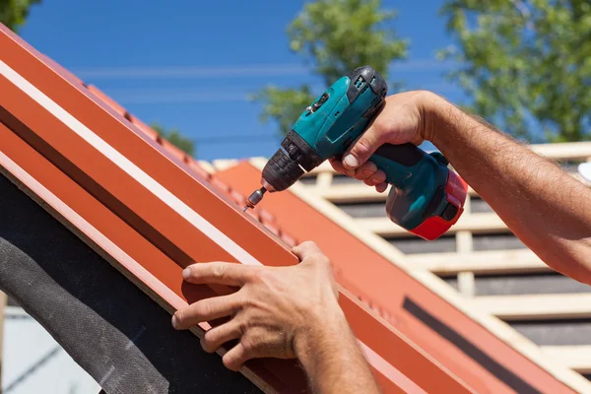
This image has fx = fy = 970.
Tell me if the cordless drill at (402, 164) is wider than 0.45 ft.

yes

